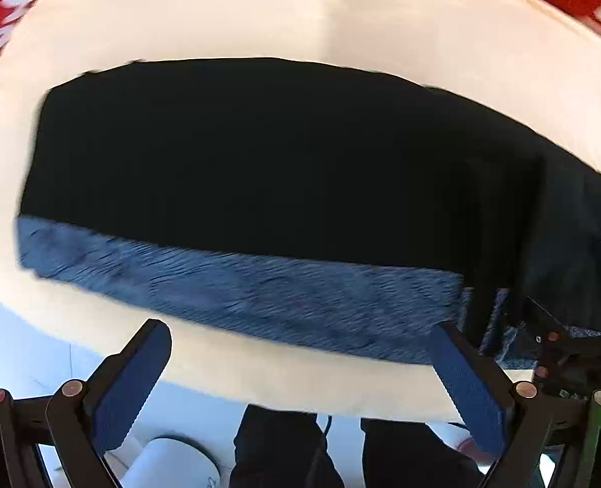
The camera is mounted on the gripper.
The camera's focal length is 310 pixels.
Can you measure the surface at column 265, row 132 to the spot near column 271, row 170? 2.6cm
What's the distance from my viewpoint to the spot near column 245, row 292? 20.6cm
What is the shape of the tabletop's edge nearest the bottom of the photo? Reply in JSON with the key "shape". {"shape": "curved"}
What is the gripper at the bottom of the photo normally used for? It is used for grasping and moving objects.
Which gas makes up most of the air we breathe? Nitrogen
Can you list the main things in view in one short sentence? I can see a black and blue piece of fabric on a pale table, two gripper fingers, and a pale floor below.
